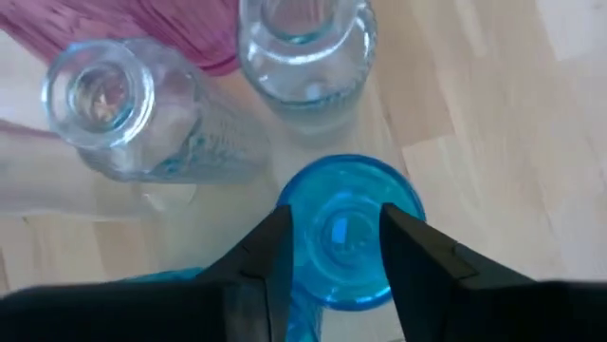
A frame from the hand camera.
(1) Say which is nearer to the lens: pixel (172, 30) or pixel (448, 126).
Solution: pixel (172, 30)
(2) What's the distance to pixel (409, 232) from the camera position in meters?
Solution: 0.081 m
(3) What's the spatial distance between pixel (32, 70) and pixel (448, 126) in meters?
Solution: 0.382 m
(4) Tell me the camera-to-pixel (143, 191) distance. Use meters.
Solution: 0.272 m
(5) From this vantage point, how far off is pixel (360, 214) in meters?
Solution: 0.131 m
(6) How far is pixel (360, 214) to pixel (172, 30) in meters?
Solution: 0.138 m
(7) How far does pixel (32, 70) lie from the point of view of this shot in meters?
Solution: 0.289 m
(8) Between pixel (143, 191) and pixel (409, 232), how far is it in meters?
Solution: 0.255 m
